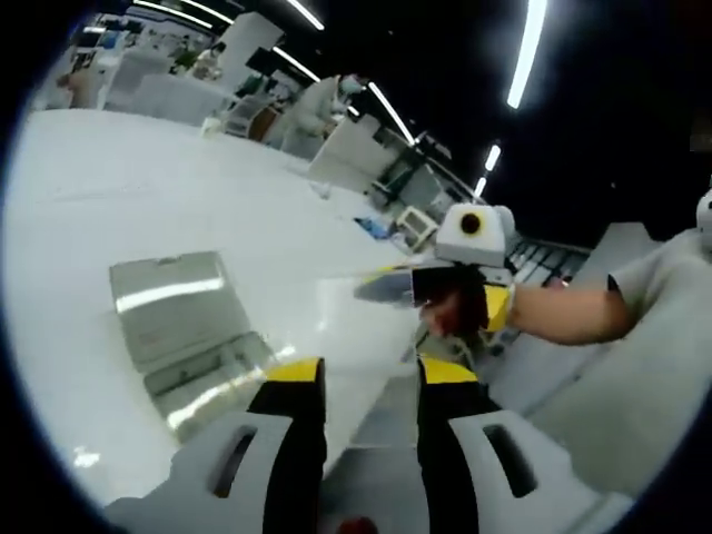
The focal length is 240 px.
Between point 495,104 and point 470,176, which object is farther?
point 470,176

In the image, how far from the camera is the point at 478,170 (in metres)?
4.813

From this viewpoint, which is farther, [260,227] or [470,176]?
[470,176]

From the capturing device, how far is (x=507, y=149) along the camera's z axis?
3.430 m

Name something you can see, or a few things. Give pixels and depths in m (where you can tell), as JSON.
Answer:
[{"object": "white table", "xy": [111, 189]}, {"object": "divider", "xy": [362, 323]}, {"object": "guide fixture", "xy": [184, 323], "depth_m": 0.199}]

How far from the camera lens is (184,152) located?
1.722 ft

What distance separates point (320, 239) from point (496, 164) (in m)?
4.967

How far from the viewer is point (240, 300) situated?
0.336m

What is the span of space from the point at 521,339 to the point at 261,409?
3.085m

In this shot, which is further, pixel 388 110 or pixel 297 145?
pixel 388 110

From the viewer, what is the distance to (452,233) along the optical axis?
245mm

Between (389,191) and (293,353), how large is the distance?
1.972 meters

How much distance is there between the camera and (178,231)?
1.083 feet

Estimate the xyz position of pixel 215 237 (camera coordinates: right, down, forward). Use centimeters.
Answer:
(-29.7, -4.0, 39.6)

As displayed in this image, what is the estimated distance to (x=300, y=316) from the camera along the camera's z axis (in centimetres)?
40.5

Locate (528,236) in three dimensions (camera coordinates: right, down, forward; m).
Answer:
(4.409, -0.582, 5.297)

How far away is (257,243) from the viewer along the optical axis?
0.479 m

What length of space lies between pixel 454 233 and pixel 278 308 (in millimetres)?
306
